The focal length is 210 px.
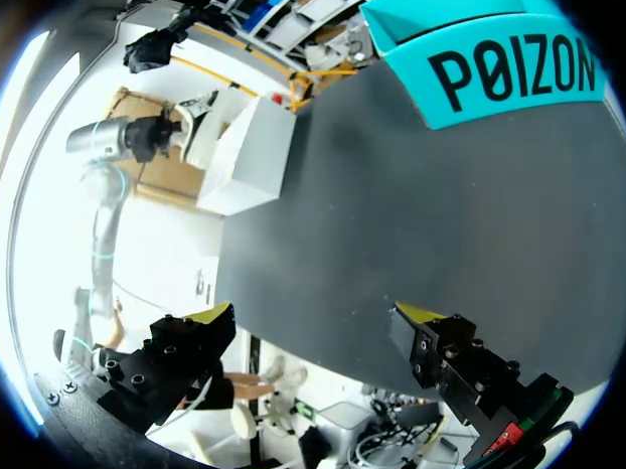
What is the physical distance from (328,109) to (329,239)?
1.151ft

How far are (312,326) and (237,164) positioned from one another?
1.288ft

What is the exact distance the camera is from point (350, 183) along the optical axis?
0.37m

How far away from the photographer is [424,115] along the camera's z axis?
24.2cm

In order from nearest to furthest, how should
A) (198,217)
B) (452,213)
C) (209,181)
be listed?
(452,213) < (209,181) < (198,217)

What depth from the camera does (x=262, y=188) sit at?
51.7 cm

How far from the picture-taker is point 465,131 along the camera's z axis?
0.22 m

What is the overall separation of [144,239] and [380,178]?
158.8cm

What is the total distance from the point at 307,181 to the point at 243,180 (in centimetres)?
15.4

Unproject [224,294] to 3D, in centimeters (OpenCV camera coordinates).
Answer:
(-31.1, 21.2, 68.9)

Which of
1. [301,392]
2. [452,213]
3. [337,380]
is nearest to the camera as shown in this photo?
[452,213]

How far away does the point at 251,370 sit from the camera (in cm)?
161.1

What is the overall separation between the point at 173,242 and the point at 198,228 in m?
0.23

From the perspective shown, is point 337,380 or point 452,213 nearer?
point 452,213

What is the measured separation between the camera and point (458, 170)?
0.23m

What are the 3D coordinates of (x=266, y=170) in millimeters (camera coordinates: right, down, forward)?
(-121, -165, 525)

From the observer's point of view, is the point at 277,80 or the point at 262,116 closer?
the point at 262,116

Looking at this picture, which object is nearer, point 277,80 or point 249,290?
point 249,290

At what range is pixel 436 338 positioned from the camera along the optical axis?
6.8cm

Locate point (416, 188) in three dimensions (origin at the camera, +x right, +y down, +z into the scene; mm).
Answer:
(148, -65, 276)

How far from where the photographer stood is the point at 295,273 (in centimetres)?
42.9

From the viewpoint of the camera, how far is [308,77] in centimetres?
192.9

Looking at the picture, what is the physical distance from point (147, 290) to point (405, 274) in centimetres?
164.2
